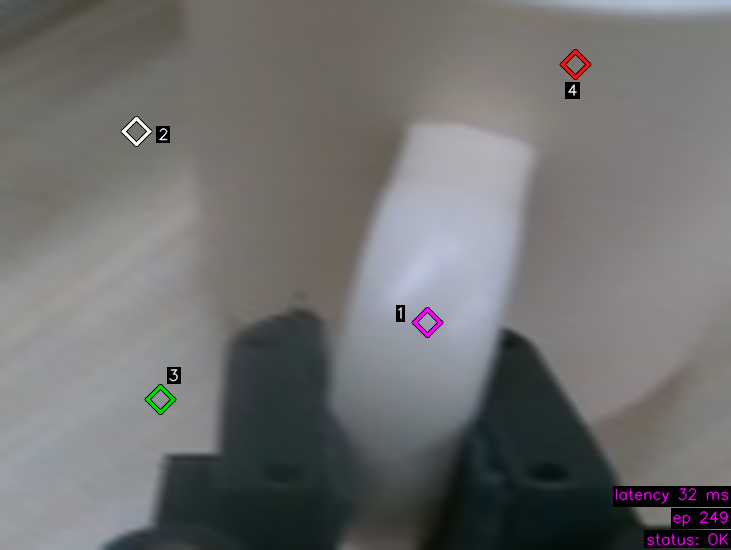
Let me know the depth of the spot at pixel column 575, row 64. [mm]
84 mm.
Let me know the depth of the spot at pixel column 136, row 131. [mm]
186 mm.
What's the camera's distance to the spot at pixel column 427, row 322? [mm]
84 mm.
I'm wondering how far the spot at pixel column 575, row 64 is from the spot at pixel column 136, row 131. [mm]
117 mm.
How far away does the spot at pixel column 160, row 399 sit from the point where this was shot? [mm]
162 mm.
